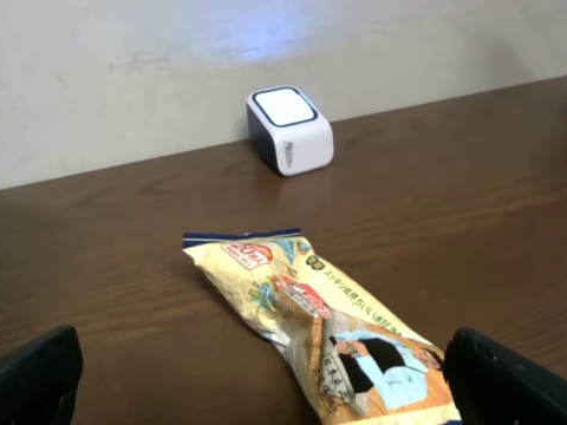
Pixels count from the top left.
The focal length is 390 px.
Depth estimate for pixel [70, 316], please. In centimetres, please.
It's 31.5 cm away.
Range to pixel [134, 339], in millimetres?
Estimated at 296 mm.
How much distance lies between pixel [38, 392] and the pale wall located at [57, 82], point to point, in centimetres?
Looks like 51.5 cm.
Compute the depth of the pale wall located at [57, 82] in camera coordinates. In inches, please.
That's 19.0 in.
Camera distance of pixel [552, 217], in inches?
Its depth is about 16.9 in.
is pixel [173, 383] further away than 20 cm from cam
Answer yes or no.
Yes.
